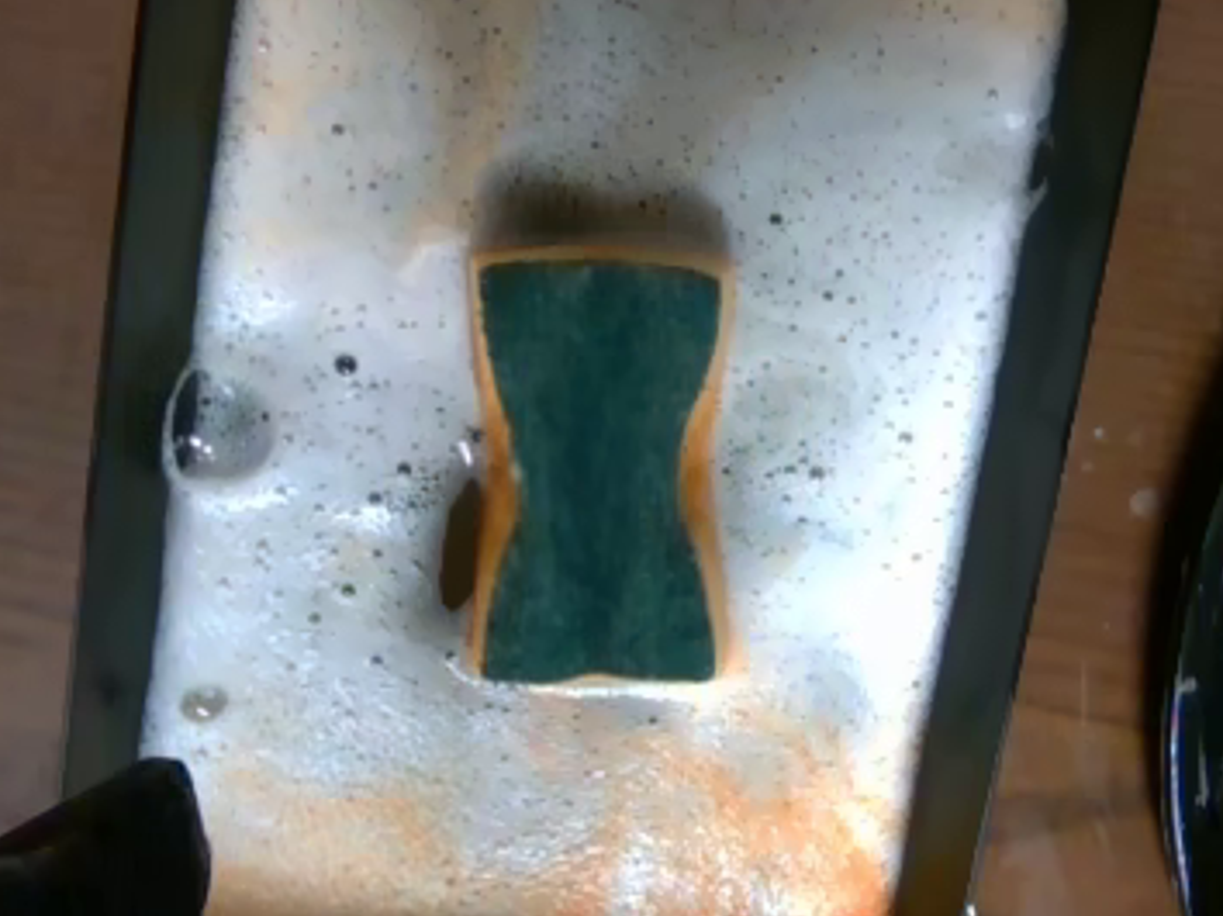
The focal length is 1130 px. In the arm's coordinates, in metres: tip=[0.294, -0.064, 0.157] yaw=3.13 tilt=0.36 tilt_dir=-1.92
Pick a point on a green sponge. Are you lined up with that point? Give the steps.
Green sponge: pixel (595, 471)
Spot straight below the gripper: (616, 518)
Error right in the image ≈ -0.004 m
Error up in the image ≈ 0.010 m
Image right, in the arm's axes = (cos(yaw), sin(yaw)) = (cos(3.13), sin(3.13)) = (-1.000, 0.012)
Image up, in the arm's axes = (-sin(yaw), cos(yaw)) = (-0.012, -1.000)
Move = error right × image right + error up × image up = -0.004 × (-1.000, 0.012) + 0.010 × (-0.012, -1.000) = (0.004, -0.010) m
Goal = tip + move = (0.294, -0.064) + (0.004, -0.010) = (0.298, -0.074) m
Distance to move = √(0.004² + (-0.010)²) = 0.011 m
Lined up (within 0.02 m)? 0.011 < 0.02, so yes
